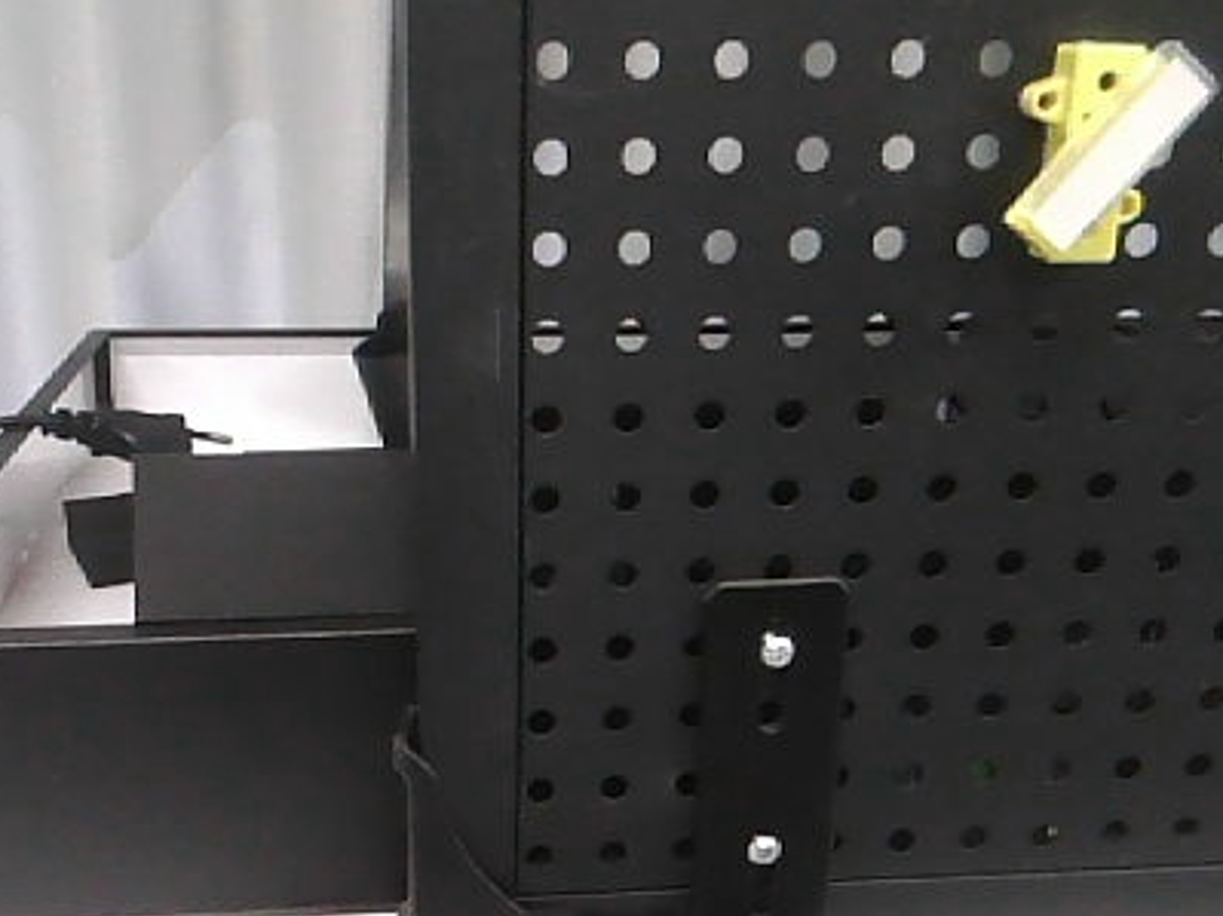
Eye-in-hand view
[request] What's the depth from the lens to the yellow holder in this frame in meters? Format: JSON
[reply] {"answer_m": 0.267}
